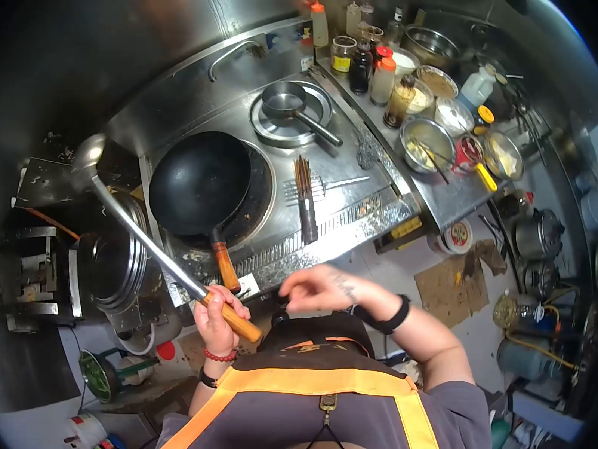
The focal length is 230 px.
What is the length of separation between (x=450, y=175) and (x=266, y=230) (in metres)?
0.661

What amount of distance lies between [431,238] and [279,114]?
49.55 inches

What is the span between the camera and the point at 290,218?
744mm

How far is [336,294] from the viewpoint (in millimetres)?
329

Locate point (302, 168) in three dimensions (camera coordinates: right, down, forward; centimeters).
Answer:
(1.4, -17.9, 72.7)

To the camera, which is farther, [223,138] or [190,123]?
[190,123]

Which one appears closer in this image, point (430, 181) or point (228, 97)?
point (430, 181)

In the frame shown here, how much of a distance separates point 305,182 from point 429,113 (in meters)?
0.577

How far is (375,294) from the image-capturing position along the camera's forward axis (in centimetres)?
32.2

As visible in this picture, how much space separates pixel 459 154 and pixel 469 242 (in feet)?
2.983

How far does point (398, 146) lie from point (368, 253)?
0.904 meters

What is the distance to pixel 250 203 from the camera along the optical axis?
68.2 cm

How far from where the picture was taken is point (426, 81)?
2.225ft

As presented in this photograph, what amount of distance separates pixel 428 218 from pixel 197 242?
2.424ft

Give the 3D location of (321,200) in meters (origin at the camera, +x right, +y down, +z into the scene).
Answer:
(0.074, -0.080, 0.760)

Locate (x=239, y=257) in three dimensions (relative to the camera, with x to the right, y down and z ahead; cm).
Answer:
(-19.1, 10.5, 72.3)

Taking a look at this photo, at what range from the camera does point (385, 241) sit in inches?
49.95

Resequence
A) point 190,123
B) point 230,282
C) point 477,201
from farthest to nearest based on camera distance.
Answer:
point 190,123, point 477,201, point 230,282

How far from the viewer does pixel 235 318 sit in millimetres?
333

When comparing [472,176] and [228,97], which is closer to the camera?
[472,176]

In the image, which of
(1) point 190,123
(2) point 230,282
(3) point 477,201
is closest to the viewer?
(2) point 230,282

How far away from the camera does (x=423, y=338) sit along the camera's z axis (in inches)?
11.63

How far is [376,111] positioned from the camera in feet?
2.403
